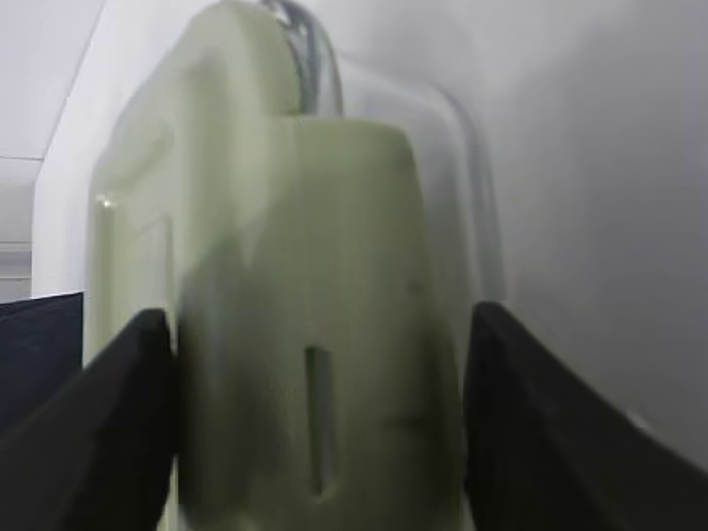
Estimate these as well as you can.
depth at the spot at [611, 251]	128 mm
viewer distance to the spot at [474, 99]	160 mm
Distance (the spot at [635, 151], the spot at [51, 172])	774 mm
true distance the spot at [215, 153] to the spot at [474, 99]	64 mm
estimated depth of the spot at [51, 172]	804 mm
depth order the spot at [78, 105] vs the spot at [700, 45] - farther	the spot at [78, 105]
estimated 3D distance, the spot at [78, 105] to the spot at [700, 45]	615 mm
